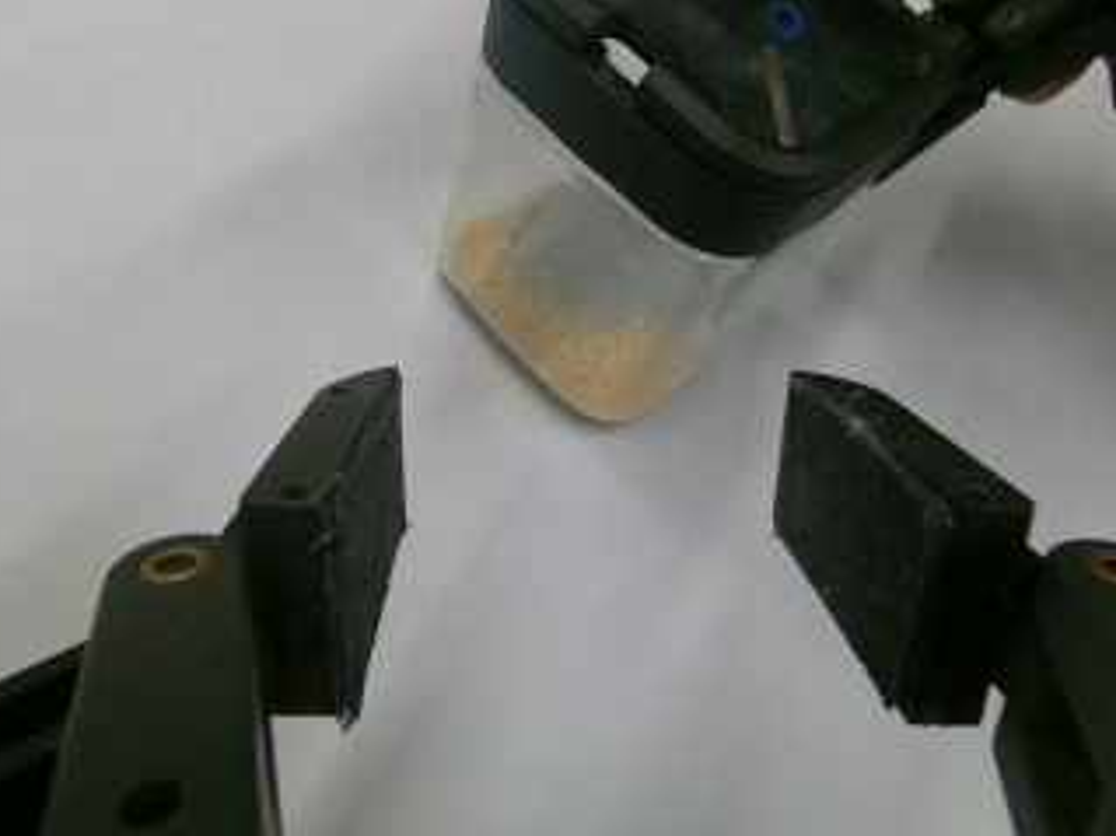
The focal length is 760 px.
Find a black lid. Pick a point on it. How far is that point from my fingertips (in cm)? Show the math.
Where the fingertips would meet: pixel (586, 459), depth ≈ 11.2 cm
Black lid: pixel (792, 85), depth ≈ 13.1 cm
Forward = object depth − fingertip depth = 13.1 − 11.2 = 1.9 cm
Right of the fingertips ≈ 3.8 cm
Down from the fingertips ≈ -6.4 cm
Distance = √(forward² + right² + down²) = √(1.9² + 3.8² + (-6.4)²) = 7.7 cm
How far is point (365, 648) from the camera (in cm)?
8.8
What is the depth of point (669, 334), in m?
0.160
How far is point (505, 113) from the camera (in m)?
0.152
